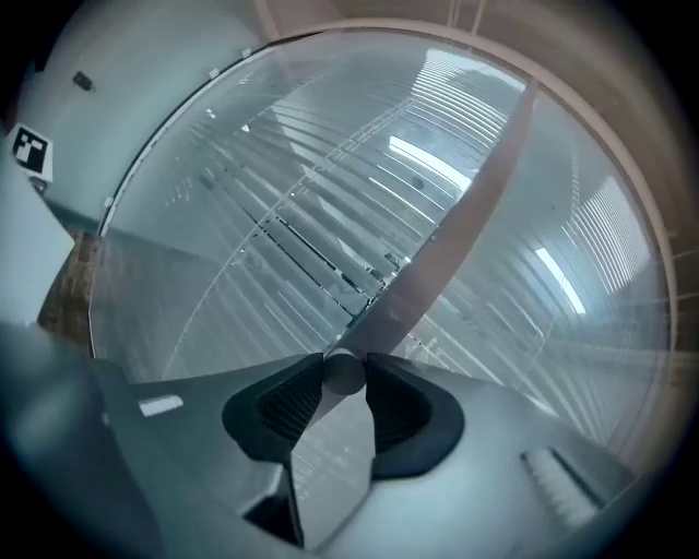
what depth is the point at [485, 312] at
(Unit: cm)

11.9 centimeters

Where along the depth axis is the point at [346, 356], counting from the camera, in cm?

10.3 centimeters

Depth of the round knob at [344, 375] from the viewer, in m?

0.103 meters

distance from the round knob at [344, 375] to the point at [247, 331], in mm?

132 millimeters

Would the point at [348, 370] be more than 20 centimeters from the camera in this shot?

no

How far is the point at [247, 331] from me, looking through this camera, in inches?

6.6 inches

